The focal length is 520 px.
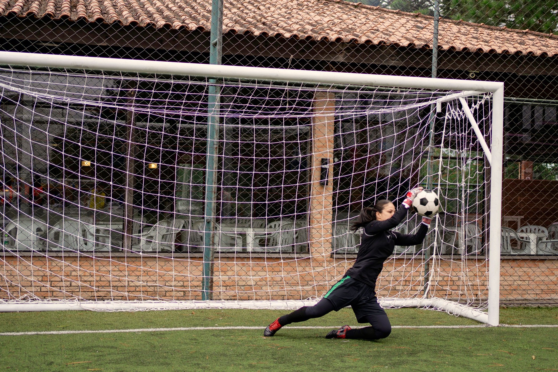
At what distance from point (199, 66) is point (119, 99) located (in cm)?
244

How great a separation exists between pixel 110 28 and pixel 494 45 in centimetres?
564

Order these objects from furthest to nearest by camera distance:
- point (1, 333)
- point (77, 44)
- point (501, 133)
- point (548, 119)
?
point (548, 119)
point (77, 44)
point (501, 133)
point (1, 333)

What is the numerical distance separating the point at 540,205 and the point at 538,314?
8.39 ft

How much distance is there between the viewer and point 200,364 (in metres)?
3.43

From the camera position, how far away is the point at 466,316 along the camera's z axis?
5.50m

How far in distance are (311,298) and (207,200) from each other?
1.72m

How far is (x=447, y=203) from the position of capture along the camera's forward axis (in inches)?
293

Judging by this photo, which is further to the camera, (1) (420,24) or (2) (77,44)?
(1) (420,24)

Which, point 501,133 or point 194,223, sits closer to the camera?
point 501,133

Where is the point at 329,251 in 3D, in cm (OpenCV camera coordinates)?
(66, 84, 674)

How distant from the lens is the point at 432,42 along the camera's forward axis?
7.42 metres

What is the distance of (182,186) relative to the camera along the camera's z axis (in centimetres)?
673

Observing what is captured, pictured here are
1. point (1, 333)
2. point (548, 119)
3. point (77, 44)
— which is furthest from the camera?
point (548, 119)

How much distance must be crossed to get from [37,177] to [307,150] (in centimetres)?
341

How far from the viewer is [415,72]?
24.5 ft

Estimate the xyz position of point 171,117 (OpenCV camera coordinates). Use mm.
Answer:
(-1374, -877, 6641)

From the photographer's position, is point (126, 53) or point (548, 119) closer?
point (126, 53)

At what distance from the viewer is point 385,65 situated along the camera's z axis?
23.7ft

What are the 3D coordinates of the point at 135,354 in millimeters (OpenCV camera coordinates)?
(-1008, 1188, 3658)

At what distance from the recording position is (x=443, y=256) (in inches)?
275

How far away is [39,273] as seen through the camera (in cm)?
612

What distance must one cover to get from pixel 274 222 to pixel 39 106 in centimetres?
325
